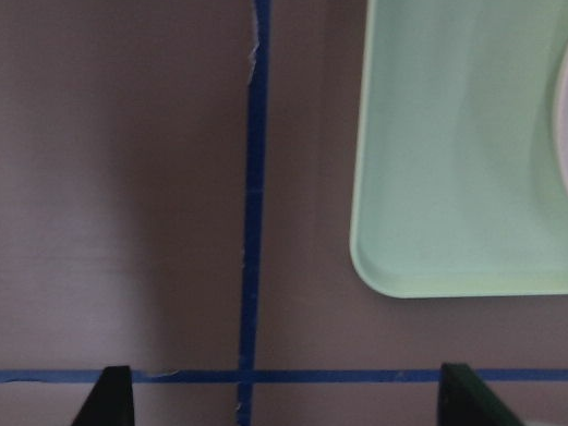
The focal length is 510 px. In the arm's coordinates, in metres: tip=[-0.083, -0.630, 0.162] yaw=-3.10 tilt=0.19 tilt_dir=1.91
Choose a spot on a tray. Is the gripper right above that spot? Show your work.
Tray: at (462, 210)
Going straight down, the gripper lands at: (257, 222)
Gap right in the picture ≈ 0.121 m
Gap up in the picture ≈ 0.003 m
Picture right, in the arm's axes = (cos(yaw), sin(yaw)) = (cos(-3.10), sin(-3.10)) = (-0.999, -0.042)
Picture up, in the arm's axes = (-sin(yaw), cos(yaw)) = (0.042, -0.999)
Move = gap right * picture right + gap up * picture up = 0.121 * (-0.999, -0.042) + 0.003 * (0.042, -0.999) = (-0.121, -0.008) m
Goal = tip + move = (-0.083, -0.630) + (-0.121, -0.008) = (-0.204, -0.638) m
Length of the move = sqrt((-0.121)^2 + (-0.008)^2) = 0.121 m
Lined up (within 0.02 m)? 0.121 >= 0.02, so no
